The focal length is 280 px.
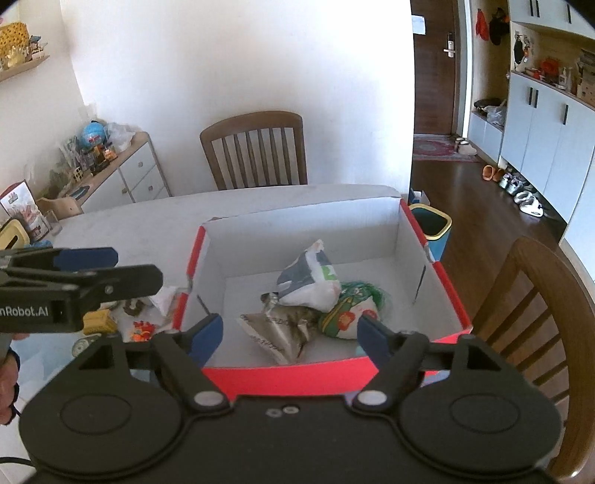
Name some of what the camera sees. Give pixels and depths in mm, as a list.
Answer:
- pale marble table (130, 223): 618 mm
- blue bin (431, 227): 1211 mm
- crumpled silver-brown packet (279, 331): 310 mm
- red cardboard box (294, 380): 229 mm

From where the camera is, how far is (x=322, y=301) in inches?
11.64

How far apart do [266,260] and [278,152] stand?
0.907 meters

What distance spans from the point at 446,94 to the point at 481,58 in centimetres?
60.9

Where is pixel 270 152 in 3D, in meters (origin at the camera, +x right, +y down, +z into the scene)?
(-0.099, -0.460, 1.197)

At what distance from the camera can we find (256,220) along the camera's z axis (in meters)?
0.370

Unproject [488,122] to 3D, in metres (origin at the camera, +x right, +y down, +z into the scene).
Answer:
(1.827, -1.223, 1.877)

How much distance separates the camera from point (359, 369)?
0.221 metres

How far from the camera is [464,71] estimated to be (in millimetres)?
1903

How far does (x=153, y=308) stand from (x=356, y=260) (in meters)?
0.337

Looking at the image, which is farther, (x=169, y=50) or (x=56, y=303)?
(x=169, y=50)

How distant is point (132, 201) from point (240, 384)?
112.8 centimetres

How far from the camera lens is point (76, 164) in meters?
0.966

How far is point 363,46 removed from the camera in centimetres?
88.1

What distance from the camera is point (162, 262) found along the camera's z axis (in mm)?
491

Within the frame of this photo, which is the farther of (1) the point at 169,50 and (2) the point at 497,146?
(2) the point at 497,146

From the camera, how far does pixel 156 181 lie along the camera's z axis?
126.6 centimetres

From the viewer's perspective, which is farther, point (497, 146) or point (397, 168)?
point (497, 146)
